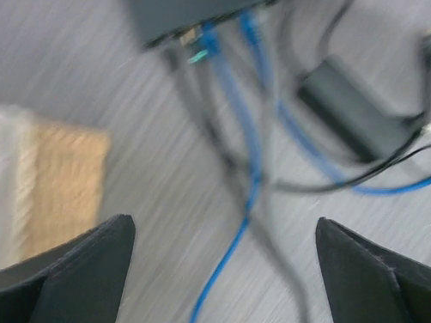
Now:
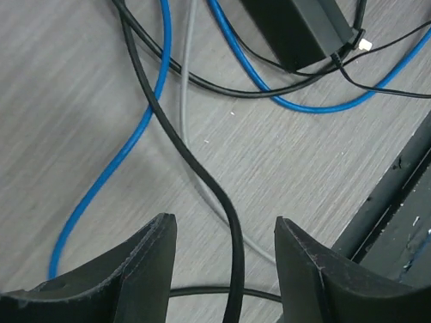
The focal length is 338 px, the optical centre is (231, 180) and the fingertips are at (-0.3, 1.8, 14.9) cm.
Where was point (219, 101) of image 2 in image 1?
[301, 198]
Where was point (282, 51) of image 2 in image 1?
[353, 148]
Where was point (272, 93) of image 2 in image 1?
[349, 183]
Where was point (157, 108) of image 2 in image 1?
[251, 215]
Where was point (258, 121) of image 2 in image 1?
[338, 209]
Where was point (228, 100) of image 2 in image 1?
[310, 196]
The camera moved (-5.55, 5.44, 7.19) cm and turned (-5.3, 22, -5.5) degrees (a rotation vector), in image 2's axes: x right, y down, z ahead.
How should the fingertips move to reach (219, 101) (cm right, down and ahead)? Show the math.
Same point in image 1: (301, 198)
Lens distortion: small
With the camera's turn undone = (301, 198) rotated by (5.3, -22, 5.5) degrees = (169, 167)
Shift in y = 167 - 101 = 66 px
Pixels from centre = 167 - 180 = -13 px
Depth = (focal length * move down - pixels from centre * move ahead) / shift = (338 * 5.44 - (-13) * 7.19) / 66 = (1838.72 - (-93.47)) / 66 = 1932.19 / 66 = 29.3 cm
Right of the camera = (x - centre x) * depth / focal length = (219 - 231) * 29.3 / 338 = -1.0 cm
Down from the camera = (y - centre y) * depth / focal length = (101 - 180) * 29.3 / 338 = -6.8 cm
From the fingertips = (right, down, depth) - fingertips = (-1.0, -6.8, 29.3) - (-0.3, 1.8, 14.9) = (-0.7, -8.6, 14.4) cm
Between the fingers? no
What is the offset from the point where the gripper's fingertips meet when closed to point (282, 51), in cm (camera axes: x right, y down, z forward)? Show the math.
Same point in image 1: (353, 148)
Lens distortion: small
With the camera's turn undone = (353, 148) rotated by (5.3, -22, 5.5) degrees = (223, 124)
Shift in y = 124 - 51 = 73 px
Pixels from centre = 124 - 180 = -56 px
Depth = (focal length * move down - pixels from centre * move ahead) / shift = (338 * 5.44 - (-56) * 7.19) / 73 = (1838.72 - (-402.64)) / 73 = 2241.36 / 73 = 30.7 cm
Right of the camera = (x - centre x) * depth / focal length = (282 - 231) * 30.7 / 338 = 4.6 cm
Down from the camera = (y - centre y) * depth / focal length = (51 - 180) * 30.7 / 338 = -11.7 cm
From the fingertips = (right, down, depth) - fingertips = (4.6, -11.7, 30.7) - (-0.3, 1.8, 14.9) = (4.9, -13.5, 15.8) cm
Between the fingers? no
